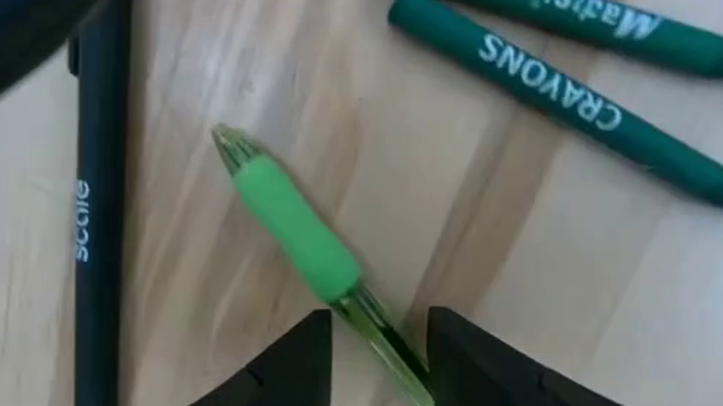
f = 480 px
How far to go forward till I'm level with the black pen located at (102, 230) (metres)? 0.008 m.
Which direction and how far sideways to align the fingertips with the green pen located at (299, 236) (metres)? Left: 0.018 m.
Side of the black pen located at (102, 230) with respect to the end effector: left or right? Left.
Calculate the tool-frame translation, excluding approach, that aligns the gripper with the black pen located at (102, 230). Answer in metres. Left: 0.065 m; up: 0.022 m.
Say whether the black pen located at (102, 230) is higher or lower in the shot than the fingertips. Higher.
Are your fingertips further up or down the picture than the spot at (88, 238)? Down.
